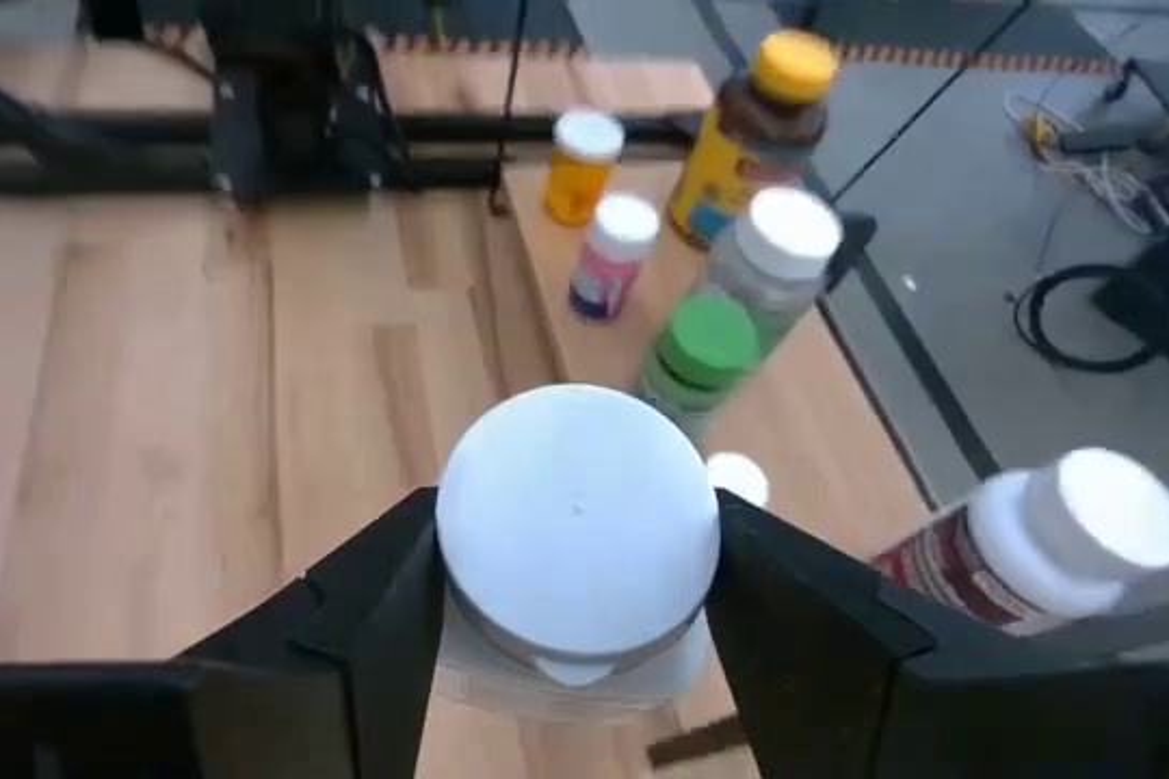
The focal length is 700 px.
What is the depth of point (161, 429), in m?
0.414
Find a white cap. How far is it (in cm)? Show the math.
Pixel: (1107, 518)
Endpoints: (1048, 551), (1162, 485)
Span in the image = sqrt((1162 - 1048)**2 + (551 - 485)**2) = 132 px
True span ~ 5.4 cm
Depth = focal length * true span / span in the image = 700 * 5.4 / 132 = 28.6 cm
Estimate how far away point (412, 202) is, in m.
0.549
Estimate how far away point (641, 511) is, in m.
0.090
